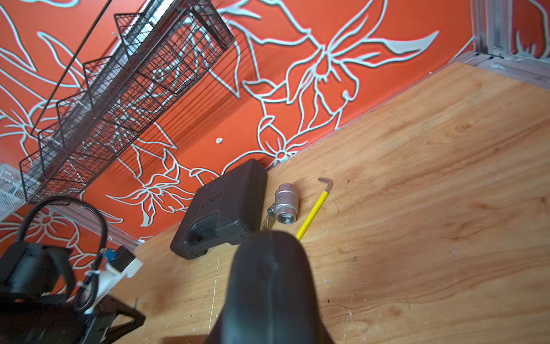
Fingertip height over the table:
18.3 cm
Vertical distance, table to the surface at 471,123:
0.0 cm
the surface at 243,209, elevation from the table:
5.7 cm
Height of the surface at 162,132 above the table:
24.0 cm
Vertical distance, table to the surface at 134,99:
33.0 cm
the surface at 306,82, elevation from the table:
12.0 cm
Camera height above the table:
26.2 cm
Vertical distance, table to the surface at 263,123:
10.1 cm
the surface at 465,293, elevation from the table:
0.0 cm
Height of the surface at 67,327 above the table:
15.4 cm
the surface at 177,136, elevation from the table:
20.8 cm
